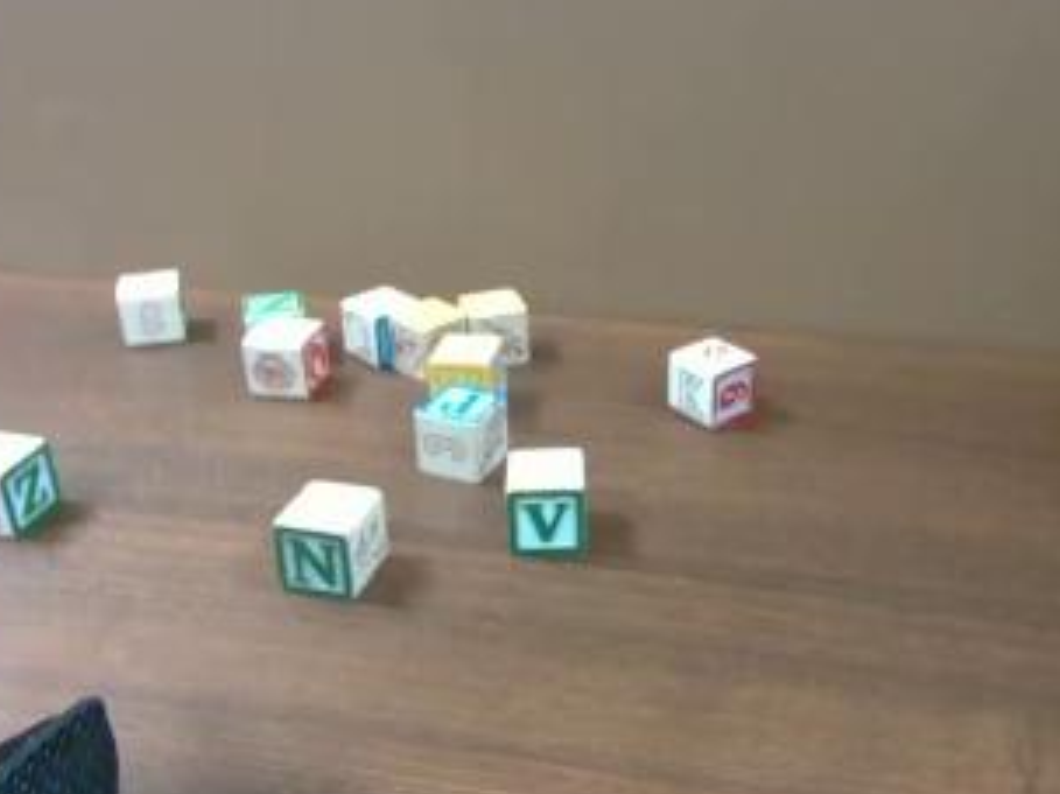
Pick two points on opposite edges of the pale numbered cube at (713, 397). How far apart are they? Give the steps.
Actual size ≈ 4.1 cm
Endpoints: (713, 341), (713, 428)
Apparent size = 428 − 341 = 87 px
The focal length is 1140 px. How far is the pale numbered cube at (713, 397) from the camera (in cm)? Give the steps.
Distance = focal length × actual size / apparent size = 1140 × 4.1 / 87 = 53.7 cm
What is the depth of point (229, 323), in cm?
63.3
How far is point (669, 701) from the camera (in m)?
0.370
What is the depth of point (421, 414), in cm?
48.4
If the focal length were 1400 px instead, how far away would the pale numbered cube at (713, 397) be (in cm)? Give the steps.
Distance = focal length × actual size / apparent size = 1400 × 4.1 / 87 = 66.0 cm
